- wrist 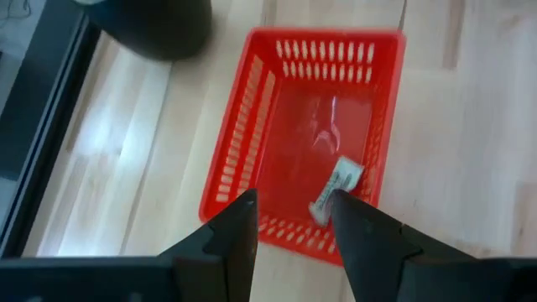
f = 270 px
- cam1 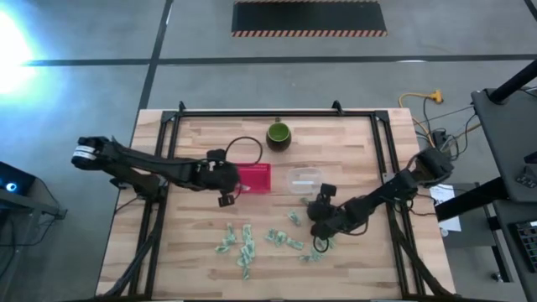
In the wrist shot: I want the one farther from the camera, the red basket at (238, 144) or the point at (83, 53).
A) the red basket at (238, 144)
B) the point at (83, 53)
B) the point at (83, 53)
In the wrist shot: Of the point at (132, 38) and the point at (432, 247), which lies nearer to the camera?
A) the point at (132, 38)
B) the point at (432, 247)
B) the point at (432, 247)
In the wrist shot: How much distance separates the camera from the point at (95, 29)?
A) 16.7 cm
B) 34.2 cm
B) 34.2 cm
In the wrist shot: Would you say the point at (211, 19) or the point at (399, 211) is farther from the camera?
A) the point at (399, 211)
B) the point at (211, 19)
B) the point at (211, 19)
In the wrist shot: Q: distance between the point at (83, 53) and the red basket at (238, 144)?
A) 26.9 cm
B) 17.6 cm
A) 26.9 cm
